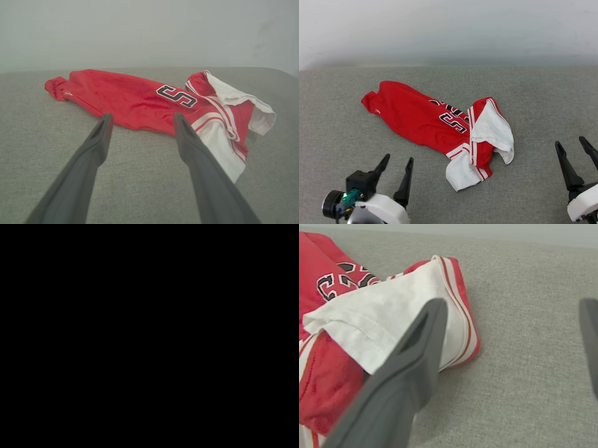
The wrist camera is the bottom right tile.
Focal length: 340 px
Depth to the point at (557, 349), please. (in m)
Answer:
0.275m
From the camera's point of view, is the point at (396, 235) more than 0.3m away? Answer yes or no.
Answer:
Yes
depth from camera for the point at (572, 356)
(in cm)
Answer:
26.7cm
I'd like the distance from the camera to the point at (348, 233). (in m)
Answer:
0.538m
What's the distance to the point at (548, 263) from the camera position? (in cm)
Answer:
38.2cm
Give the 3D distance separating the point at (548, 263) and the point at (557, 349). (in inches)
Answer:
5.8in
